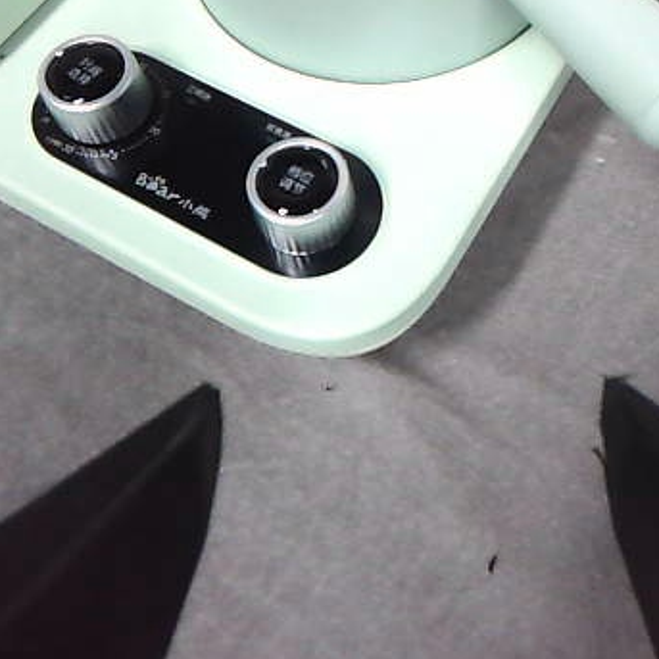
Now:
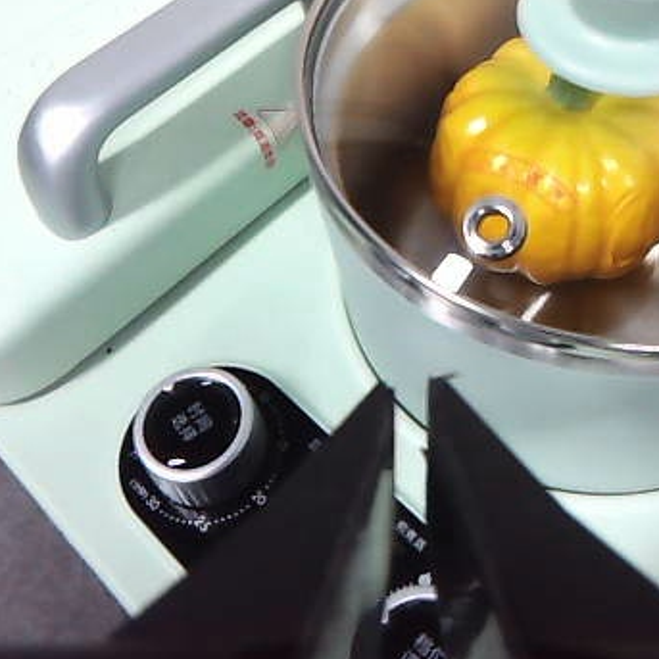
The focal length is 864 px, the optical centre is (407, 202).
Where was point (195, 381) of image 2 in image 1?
[81, 44]
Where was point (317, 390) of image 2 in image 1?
[184, 54]
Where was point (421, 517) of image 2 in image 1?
[285, 119]
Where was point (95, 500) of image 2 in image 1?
[18, 156]
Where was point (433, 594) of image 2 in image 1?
[297, 142]
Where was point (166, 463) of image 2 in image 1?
[70, 102]
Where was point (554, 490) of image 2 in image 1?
[383, 85]
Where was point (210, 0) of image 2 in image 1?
out of view
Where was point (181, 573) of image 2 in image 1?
[106, 189]
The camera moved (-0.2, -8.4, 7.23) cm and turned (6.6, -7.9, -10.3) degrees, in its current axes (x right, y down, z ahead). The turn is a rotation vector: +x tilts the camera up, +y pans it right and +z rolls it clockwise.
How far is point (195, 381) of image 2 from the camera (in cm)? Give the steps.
In image 1: (81, 44)
Lens distortion: small
Corrected for the turn = (81, 44) rotated by (-6.6, 7.9, 10.3) degrees = (237, 107)
Parallax in y = 107 - 381 = -274 px
Pixels from centre = 107 - 202 = -95 px
Depth = (focal length · move down - pixels from centre · move ahead) / parallax = (864 · (-8.4) - (-95) · 7.23) / (-274) = (-7257.6 - (-686.85)) / (-274) = -6570.75 / (-274) = 24.0 cm
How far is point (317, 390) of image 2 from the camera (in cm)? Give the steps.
In image 1: (184, 54)
Lens distortion: small
Corrected for the turn = (184, 54) rotated by (-6.6, 7.9, 10.3) degrees = (329, 131)
Parallax in y = 131 - 390 = -259 px
Pixels from centre = 131 - 202 = -71 px
Depth = (focal length · move down - pixels from centre · move ahead) / parallax = (864 · (-8.4) - (-71) · 7.23) / (-259) = (-7257.6 - (-513.33)) / (-259) = -6744.27 / (-259) = 26.0 cm
